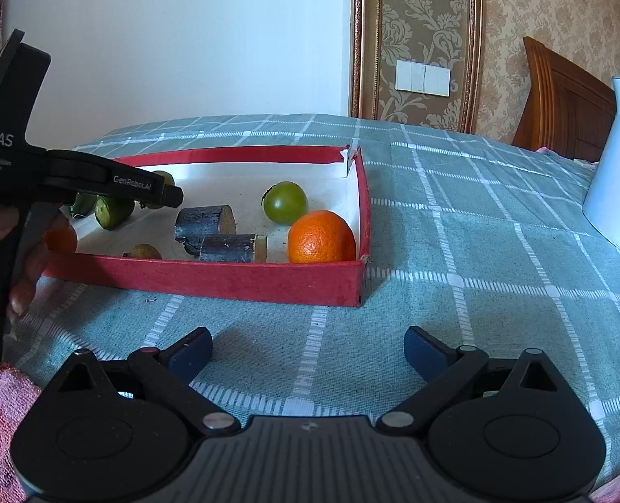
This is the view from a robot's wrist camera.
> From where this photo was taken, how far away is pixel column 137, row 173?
Approximately 16.3 cm.
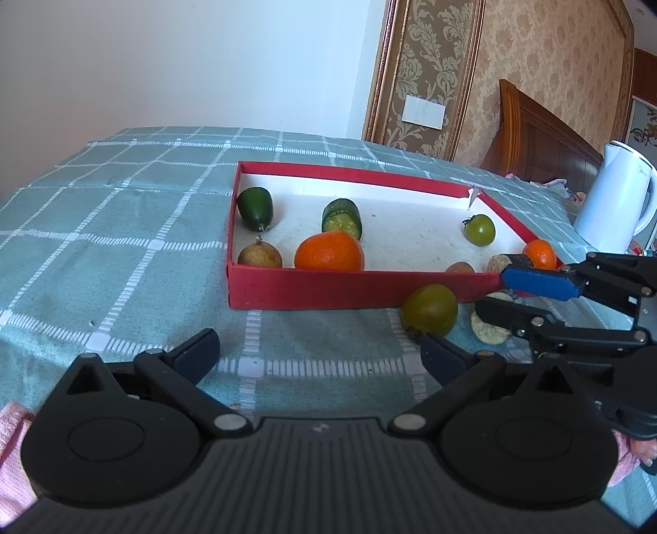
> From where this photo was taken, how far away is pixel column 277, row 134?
Approximately 60.3 cm.
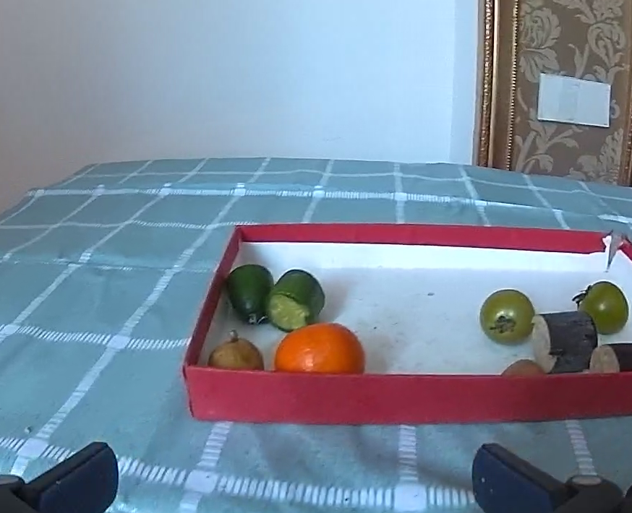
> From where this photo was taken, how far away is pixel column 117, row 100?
Approximately 89.4 cm.
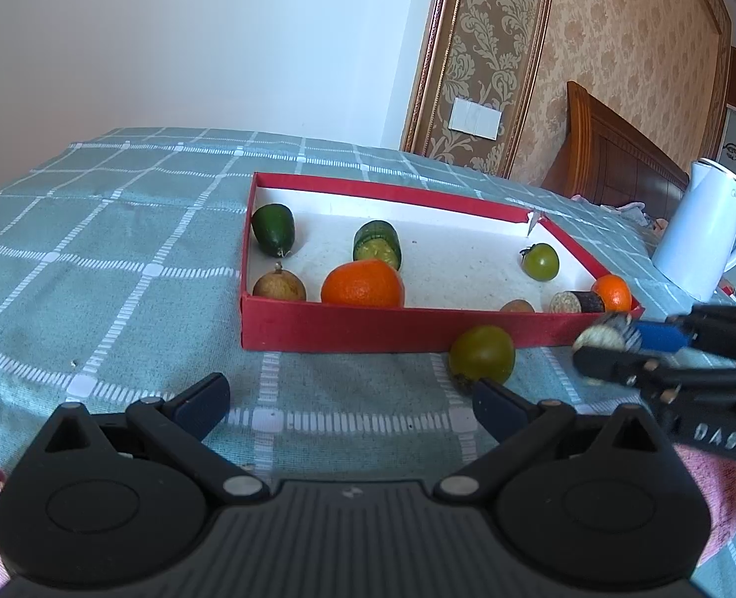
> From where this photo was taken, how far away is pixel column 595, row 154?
Approximately 108.0 cm.
